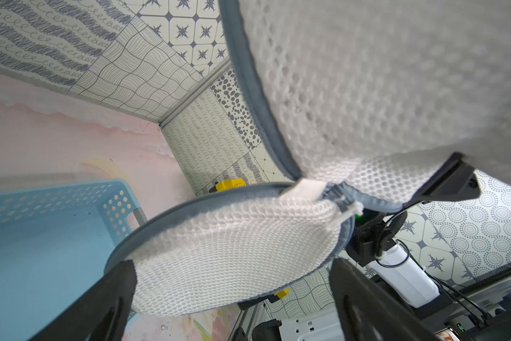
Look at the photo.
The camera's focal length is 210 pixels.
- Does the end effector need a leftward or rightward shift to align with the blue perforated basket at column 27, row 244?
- My answer: left.
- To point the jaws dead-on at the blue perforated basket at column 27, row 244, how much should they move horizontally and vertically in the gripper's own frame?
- It's 301mm left and 162mm down in the gripper's frame.
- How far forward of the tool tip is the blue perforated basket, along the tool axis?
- The blue perforated basket: 155mm.
